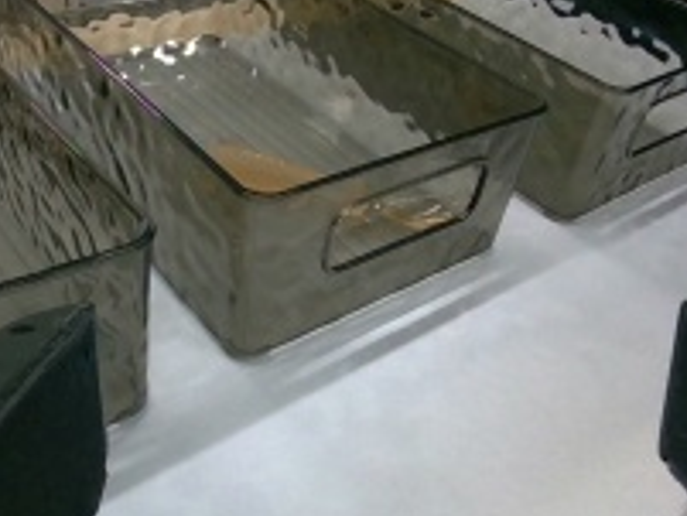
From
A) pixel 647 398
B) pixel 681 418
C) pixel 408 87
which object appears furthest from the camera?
pixel 408 87

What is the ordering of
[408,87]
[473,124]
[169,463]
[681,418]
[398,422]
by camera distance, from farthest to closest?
1. [408,87]
2. [473,124]
3. [398,422]
4. [169,463]
5. [681,418]

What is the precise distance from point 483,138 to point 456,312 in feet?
0.249

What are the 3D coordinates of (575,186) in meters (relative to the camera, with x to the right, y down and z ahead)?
(0.117, -0.036, 0.377)

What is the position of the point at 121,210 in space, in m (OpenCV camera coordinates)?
(-0.067, -0.014, 0.224)

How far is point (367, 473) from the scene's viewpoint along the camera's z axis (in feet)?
0.822

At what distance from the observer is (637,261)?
0.373 metres

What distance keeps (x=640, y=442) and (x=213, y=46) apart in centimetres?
35.6

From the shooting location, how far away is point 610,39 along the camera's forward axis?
0.497 meters

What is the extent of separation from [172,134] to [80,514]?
189 mm

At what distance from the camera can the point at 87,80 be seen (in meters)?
0.303

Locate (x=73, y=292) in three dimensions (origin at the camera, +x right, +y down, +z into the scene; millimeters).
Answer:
(-74, 9, 201)

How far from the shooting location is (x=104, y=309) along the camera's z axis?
212 mm

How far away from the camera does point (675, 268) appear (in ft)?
1.226

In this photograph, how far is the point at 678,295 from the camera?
14.00 inches

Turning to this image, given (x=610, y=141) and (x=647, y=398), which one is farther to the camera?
(x=610, y=141)

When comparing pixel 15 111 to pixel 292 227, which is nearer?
pixel 292 227

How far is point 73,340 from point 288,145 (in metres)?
0.330

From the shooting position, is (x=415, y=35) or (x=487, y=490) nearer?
(x=487, y=490)

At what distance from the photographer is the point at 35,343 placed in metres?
0.083

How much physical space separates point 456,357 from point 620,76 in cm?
28.7

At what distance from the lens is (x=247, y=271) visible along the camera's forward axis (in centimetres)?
25.2

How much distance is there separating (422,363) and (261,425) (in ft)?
0.236
